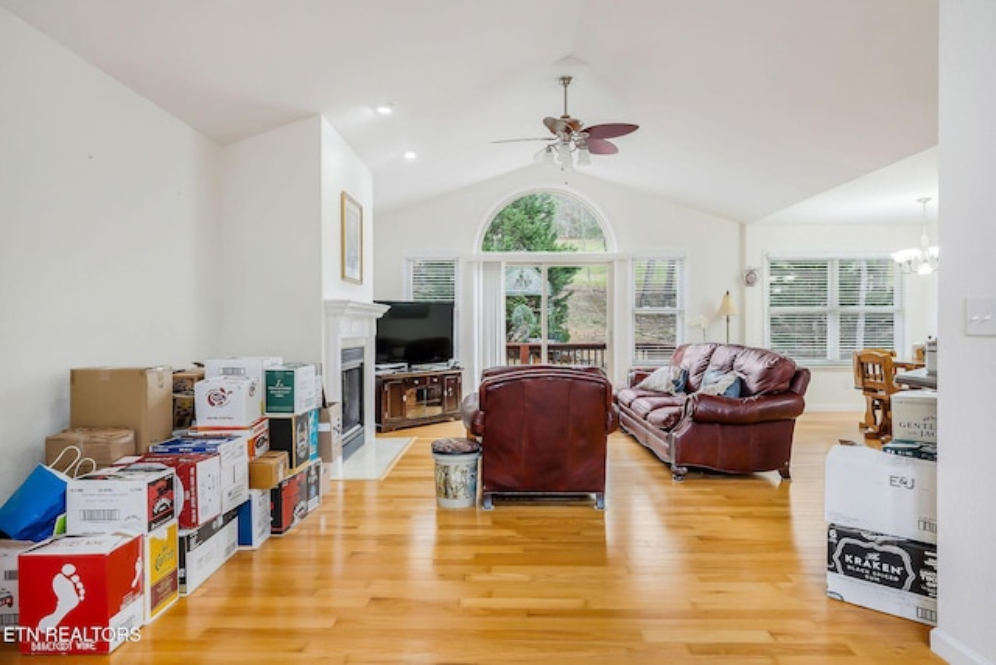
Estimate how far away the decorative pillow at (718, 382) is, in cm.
489.1
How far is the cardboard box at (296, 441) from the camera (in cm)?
353.7
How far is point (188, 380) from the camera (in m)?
3.477
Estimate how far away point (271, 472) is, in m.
3.221
